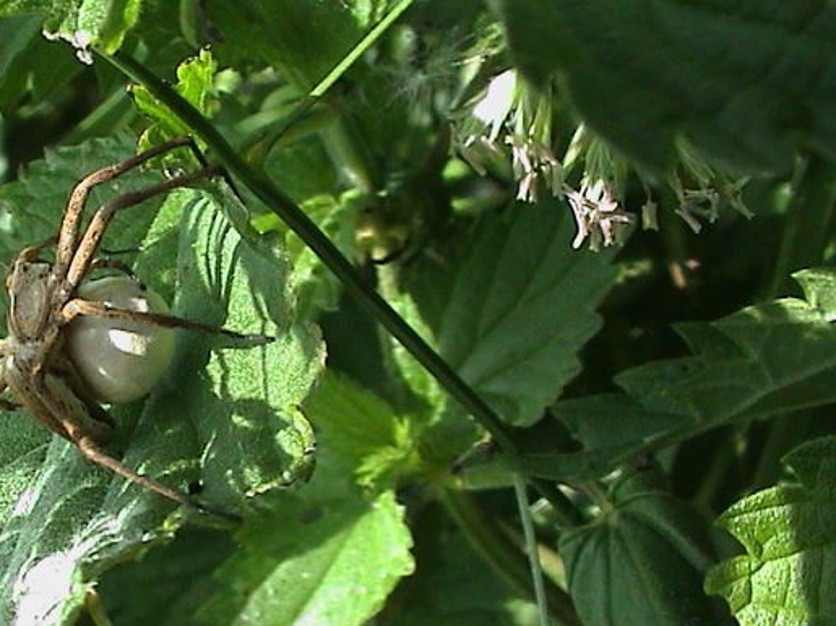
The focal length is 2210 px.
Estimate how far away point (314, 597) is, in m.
0.209
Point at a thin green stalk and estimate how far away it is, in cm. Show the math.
Position in the image: (331, 263)
Opposite edges: (127, 55), (575, 513)
Size in the image = √((575 − 127)² + (513 − 55)²) = 641 px
True size ≈ 5.3 cm
Depth = focal length × true size / size in the image = 2210 × 5.3 / 641 = 18.3 cm
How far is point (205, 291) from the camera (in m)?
0.188
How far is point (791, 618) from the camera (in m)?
0.183
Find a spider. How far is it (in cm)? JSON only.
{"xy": [77, 341], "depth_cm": 17.7}
